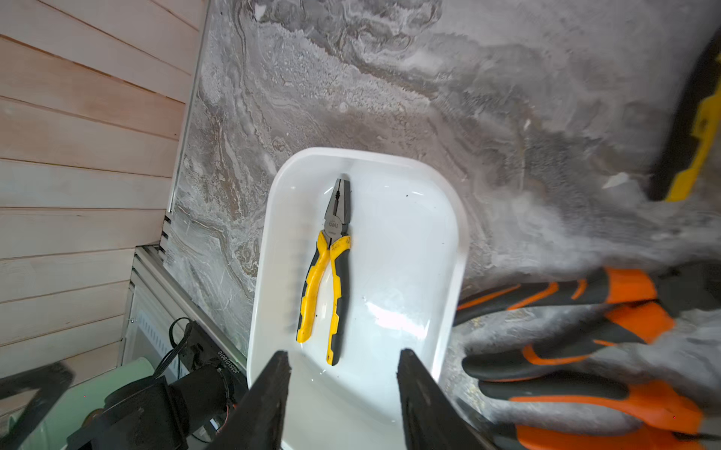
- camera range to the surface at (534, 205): 18.3 cm
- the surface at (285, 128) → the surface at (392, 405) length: 29.5 cm
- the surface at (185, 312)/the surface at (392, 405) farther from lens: the surface at (185, 312)
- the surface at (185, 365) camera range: 39.8 cm
